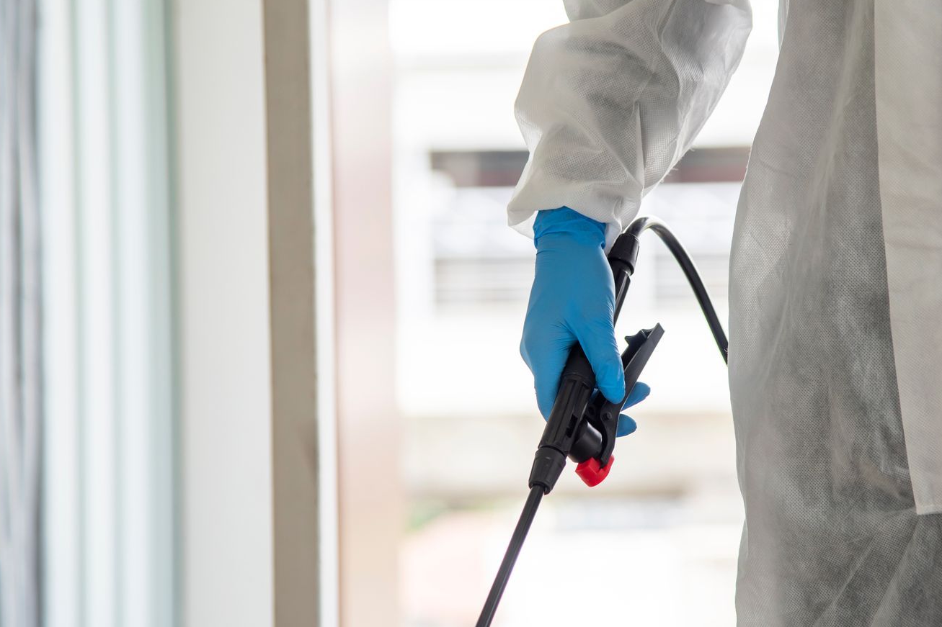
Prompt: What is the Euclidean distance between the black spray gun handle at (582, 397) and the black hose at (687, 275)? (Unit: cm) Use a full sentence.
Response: A string stretched from the black spray gun handle at (582, 397) to the black hose at (687, 275) would measure 20.1 cm.

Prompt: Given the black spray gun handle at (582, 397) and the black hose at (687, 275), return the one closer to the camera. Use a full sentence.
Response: Measured from the camera, the closer of the black spray gun handle at (582, 397) and the black hose at (687, 275) is the black spray gun handle.

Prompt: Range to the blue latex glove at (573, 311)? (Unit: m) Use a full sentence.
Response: From where the picture was taken, the blue latex glove at (573, 311) is about 0.758 m away.

